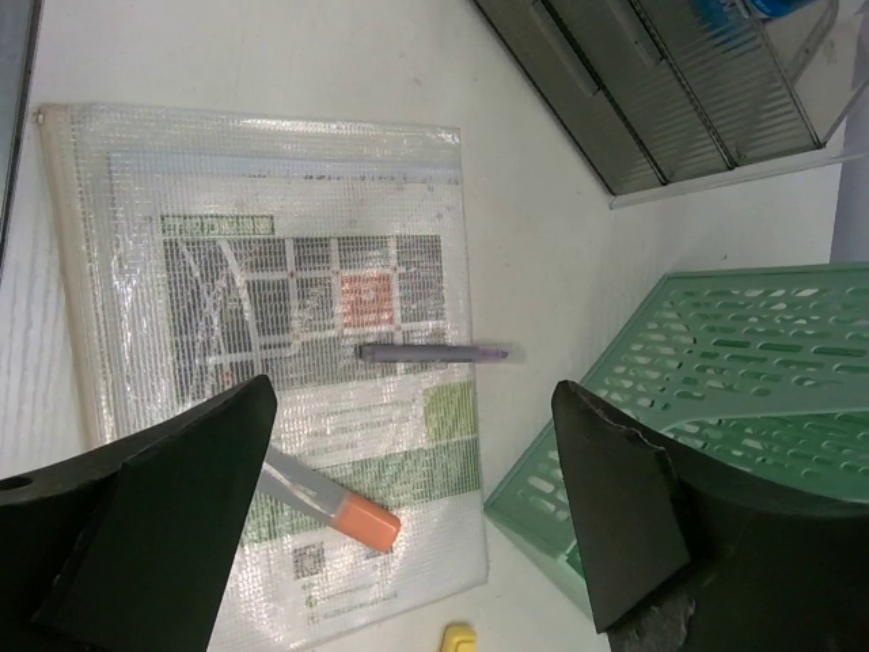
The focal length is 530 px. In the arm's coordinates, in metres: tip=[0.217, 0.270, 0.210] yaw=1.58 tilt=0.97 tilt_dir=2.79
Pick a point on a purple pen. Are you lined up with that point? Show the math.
Purple pen: at (370, 352)
Going straight down, the gripper lands at: (279, 360)
Error right in the picture: about 0.055 m
Error up in the picture: about 0.004 m
Picture right, in the arm's axes = (cos(yaw), sin(yaw)) = (cos(1.58), sin(1.58)) = (-0.009, 1.000)
Picture up, in the arm's axes = (-sin(yaw), cos(yaw)) = (-1.000, -0.009)
Move = error right * picture right + error up * picture up = 0.055 * (-0.009, 1.000) + 0.004 * (-1.000, -0.009) = (-0.004, 0.055) m
New position = tip + move = (0.217, 0.270) + (-0.004, 0.055) = (0.213, 0.325) m
Length of the move = sqrt((-0.004)^2 + 0.055^2) = 0.055 m
Lined up (within 0.02 m)? 0.055 >= 0.02, so no
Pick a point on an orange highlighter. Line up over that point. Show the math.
Orange highlighter: at (288, 481)
Going straight down, the gripper lands at: (279, 360)
Error right in the picture: about 0.004 m
Error up in the picture: about -0.071 m
Picture right, in the arm's axes = (cos(yaw), sin(yaw)) = (cos(1.58), sin(1.58)) = (-0.009, 1.000)
Picture up, in the arm's axes = (-sin(yaw), cos(yaw)) = (-1.000, -0.009)
Move = error right * picture right + error up * picture up = 0.004 * (-0.009, 1.000) + (-0.071) * (-1.000, -0.009) = (0.071, 0.005) m
New position = tip + move = (0.217, 0.270) + (0.071, 0.005) = (0.288, 0.275) m
Length of the move = sqrt(0.071^2 + 0.005^2) = 0.071 m
Lined up to begin with (within 0.02 m)? 0.071 >= 0.02, so no
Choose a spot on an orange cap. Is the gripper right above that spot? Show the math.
Orange cap: at (360, 519)
Going straight down, the gripper lands at: (279, 360)
Error right in the picture: about 0.046 m
Error up in the picture: about -0.098 m
Picture right, in the arm's axes = (cos(yaw), sin(yaw)) = (cos(1.58), sin(1.58)) = (-0.009, 1.000)
Picture up, in the arm's axes = (-sin(yaw), cos(yaw)) = (-1.000, -0.009)
Move = error right * picture right + error up * picture up = 0.046 * (-0.009, 1.000) + (-0.098) * (-1.000, -0.009) = (0.098, 0.047) m
New position = tip + move = (0.217, 0.270) + (0.098, 0.047) = (0.315, 0.317) m
Length of the move = sqrt(0.098^2 + 0.047^2) = 0.109 m
Lined up (within 0.02 m)? 0.109 >= 0.02, so no
